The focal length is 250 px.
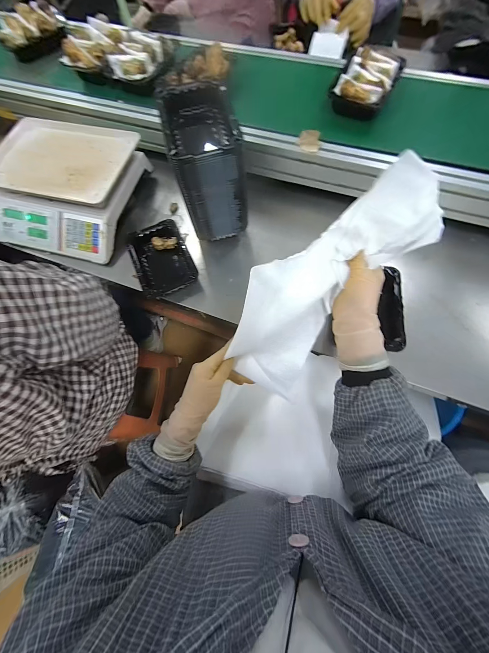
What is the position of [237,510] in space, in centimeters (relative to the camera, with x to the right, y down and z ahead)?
(-0.8, 20.9, 28.4)

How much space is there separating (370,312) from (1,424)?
488mm

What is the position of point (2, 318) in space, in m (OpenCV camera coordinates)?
(-0.269, -0.009, 0.279)

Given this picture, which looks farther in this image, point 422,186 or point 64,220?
point 64,220

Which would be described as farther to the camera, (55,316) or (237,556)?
(55,316)

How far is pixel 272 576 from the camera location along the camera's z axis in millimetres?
195

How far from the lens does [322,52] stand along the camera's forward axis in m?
0.804

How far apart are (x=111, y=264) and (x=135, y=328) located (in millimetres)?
339

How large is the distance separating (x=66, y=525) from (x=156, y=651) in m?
0.555

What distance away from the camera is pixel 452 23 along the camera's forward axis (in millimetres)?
1000

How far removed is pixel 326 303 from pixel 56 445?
490mm

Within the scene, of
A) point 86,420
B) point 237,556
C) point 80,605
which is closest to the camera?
point 80,605

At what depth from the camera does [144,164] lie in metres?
0.668

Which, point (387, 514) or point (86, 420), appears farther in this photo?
point (86, 420)

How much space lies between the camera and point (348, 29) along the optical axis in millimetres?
859

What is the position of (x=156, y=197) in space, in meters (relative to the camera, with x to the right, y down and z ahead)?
(-0.248, -0.362, 0.702)

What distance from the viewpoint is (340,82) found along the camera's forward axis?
21.69 inches

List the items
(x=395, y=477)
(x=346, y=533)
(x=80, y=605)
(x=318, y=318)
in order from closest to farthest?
(x=80, y=605)
(x=346, y=533)
(x=395, y=477)
(x=318, y=318)

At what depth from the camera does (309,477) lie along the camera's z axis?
391 mm

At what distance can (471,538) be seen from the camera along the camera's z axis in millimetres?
232

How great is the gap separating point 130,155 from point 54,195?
205 millimetres

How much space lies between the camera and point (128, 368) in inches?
23.50

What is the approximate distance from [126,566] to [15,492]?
0.551 meters
